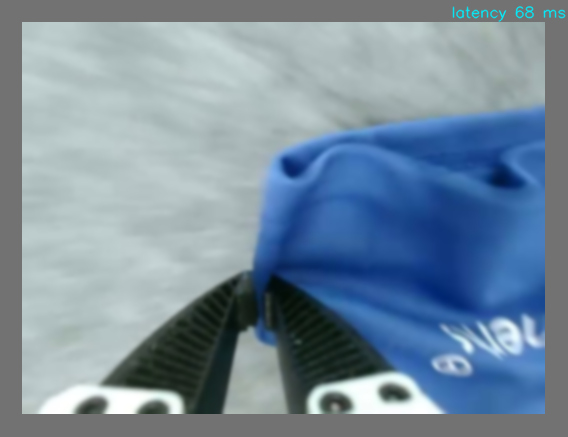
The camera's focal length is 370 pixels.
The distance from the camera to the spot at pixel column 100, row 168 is 6 inches.
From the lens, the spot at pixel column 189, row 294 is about 7 inches away.
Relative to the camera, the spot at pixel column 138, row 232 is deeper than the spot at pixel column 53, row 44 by 1 inch.
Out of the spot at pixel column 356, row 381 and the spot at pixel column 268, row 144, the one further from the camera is the spot at pixel column 268, row 144.
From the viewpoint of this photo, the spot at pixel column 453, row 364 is 6 inches away.
